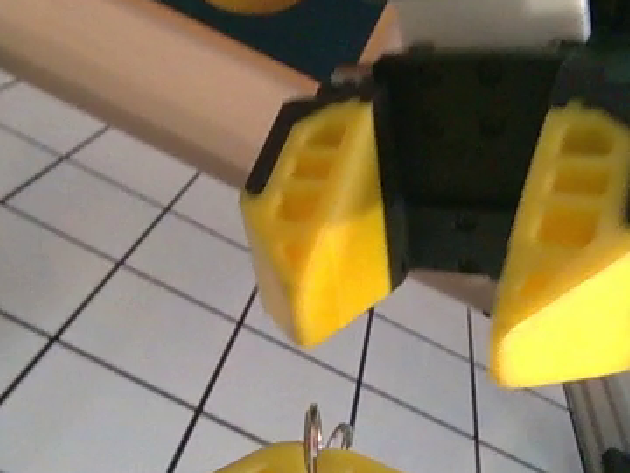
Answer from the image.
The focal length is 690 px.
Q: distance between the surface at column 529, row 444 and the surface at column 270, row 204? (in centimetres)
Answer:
46.5
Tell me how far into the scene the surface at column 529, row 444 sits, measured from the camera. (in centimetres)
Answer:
55.4
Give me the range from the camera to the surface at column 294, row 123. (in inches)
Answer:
7.0
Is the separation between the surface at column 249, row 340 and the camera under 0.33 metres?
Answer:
no
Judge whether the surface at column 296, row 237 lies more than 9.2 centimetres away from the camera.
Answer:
yes
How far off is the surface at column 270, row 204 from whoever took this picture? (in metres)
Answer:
0.162
